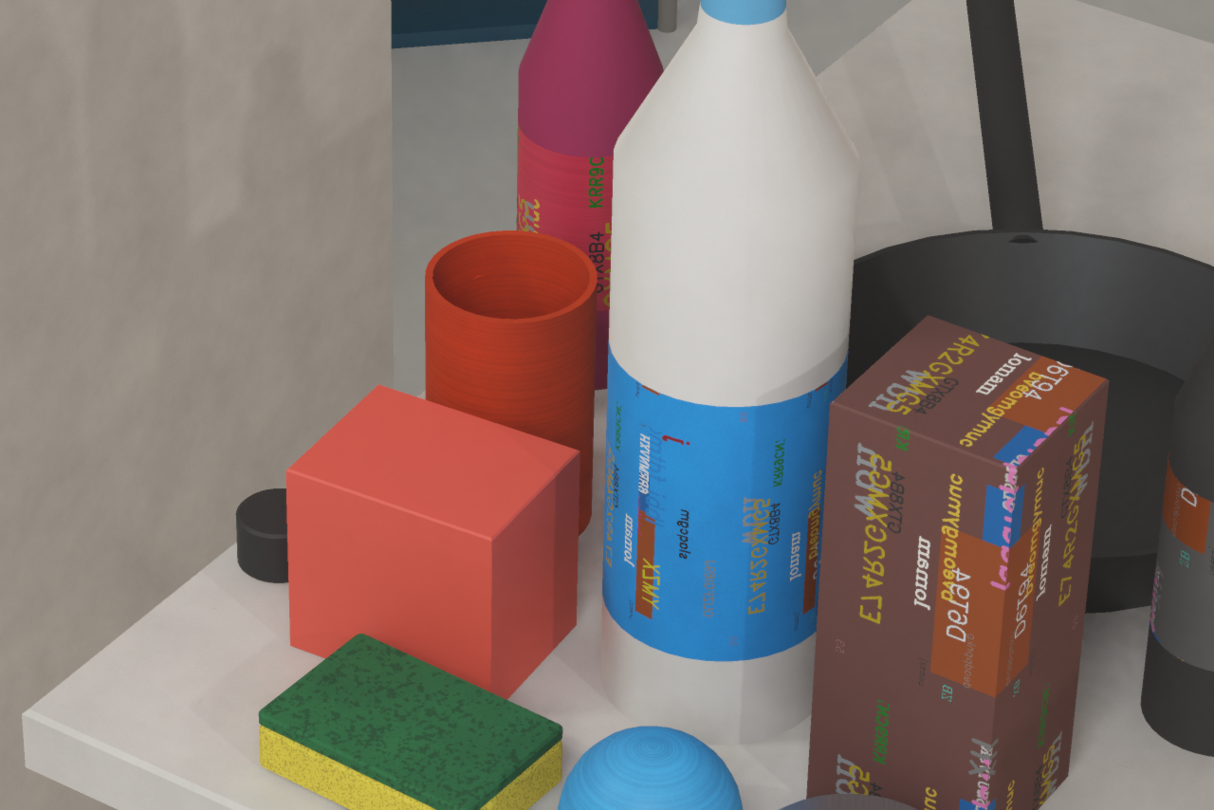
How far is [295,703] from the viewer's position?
162.0cm

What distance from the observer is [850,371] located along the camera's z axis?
1.840 metres

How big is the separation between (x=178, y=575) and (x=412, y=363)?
37.16 inches

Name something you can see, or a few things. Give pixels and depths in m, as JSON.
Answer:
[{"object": "box", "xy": [434, 540], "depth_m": 1.624}]

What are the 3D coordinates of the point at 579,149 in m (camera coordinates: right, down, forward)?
(-0.011, -0.104, 1.777)

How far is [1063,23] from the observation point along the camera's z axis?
2.116 meters

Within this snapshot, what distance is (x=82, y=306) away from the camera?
7.370 feet

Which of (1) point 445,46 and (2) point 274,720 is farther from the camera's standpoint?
(1) point 445,46

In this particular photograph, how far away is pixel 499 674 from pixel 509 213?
1.895m

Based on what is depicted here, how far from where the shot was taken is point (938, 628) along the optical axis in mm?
1540

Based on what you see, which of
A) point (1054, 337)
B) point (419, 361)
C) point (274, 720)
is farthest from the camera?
point (419, 361)

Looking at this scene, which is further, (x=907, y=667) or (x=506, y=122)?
(x=506, y=122)

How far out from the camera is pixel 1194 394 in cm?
158.2

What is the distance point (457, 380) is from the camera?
1.703 meters

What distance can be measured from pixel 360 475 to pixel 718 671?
0.154 metres

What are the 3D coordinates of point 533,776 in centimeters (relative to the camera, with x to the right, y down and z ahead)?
(-2.7, 13.7, 160.5)

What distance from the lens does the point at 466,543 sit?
1617 millimetres

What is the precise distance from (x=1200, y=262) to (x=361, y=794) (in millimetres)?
473
